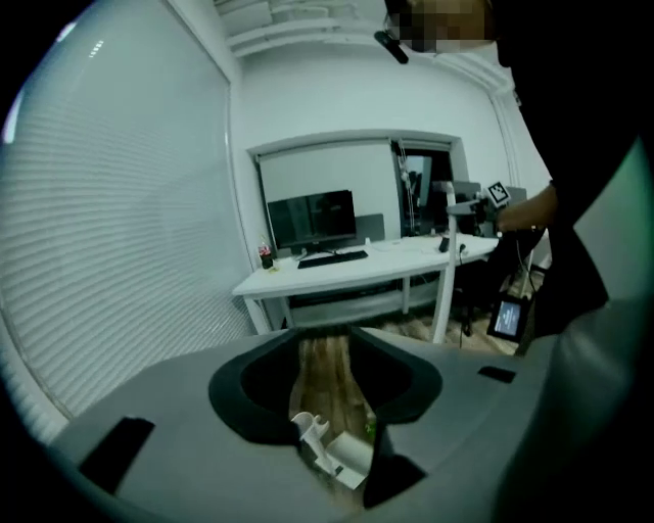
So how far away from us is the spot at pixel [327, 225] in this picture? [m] about 1.100 m
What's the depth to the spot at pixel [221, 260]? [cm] about 74.8 cm
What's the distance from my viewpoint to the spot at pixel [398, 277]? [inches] about 28.5 in
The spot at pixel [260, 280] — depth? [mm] about 852 mm
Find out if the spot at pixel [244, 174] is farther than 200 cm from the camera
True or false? false
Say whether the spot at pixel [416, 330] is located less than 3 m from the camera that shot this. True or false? true
